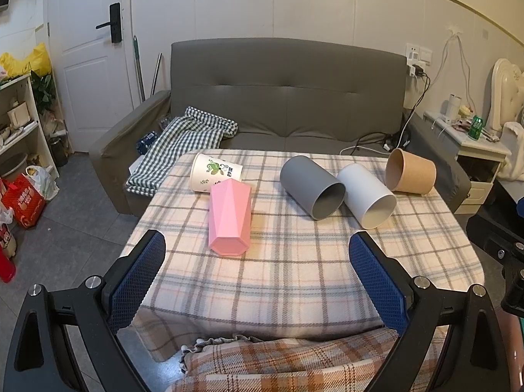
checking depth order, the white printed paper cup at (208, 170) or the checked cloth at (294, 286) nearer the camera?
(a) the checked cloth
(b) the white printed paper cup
a

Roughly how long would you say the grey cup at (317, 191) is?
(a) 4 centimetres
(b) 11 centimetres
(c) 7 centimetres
b

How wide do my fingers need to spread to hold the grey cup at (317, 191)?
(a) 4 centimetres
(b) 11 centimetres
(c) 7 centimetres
c

